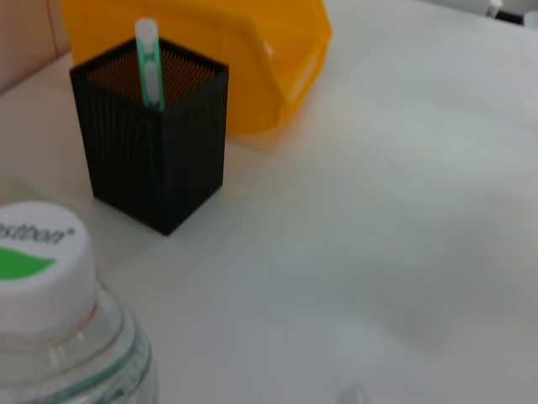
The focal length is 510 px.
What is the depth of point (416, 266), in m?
0.367
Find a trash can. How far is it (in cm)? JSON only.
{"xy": [219, 50], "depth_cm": 40.0}
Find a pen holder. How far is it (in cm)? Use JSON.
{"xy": [155, 143], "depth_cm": 30.9}
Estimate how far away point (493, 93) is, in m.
0.566
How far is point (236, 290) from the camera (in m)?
0.336
